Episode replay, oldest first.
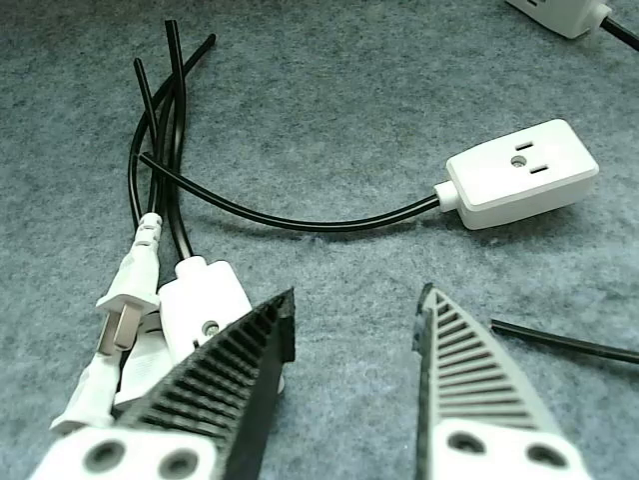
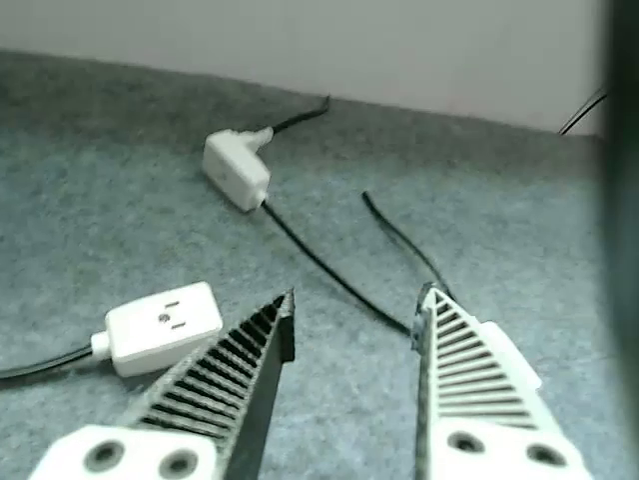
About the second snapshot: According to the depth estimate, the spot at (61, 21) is 0.325m from the camera.
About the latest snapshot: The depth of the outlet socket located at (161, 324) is 0.206m.
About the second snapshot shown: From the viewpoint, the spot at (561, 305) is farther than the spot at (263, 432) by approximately 0.254m.
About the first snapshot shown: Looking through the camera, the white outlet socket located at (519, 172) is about 0.167m away.
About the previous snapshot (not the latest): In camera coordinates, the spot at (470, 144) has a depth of 0.202m.
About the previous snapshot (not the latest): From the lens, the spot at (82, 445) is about 0.073m away.
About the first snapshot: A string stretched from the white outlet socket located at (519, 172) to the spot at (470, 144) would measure 0.040m.
